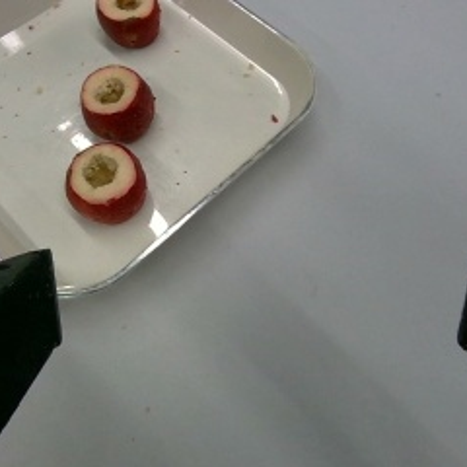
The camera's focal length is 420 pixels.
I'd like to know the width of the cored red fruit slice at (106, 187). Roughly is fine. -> 1 inch
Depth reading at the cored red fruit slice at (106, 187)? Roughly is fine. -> 6 inches
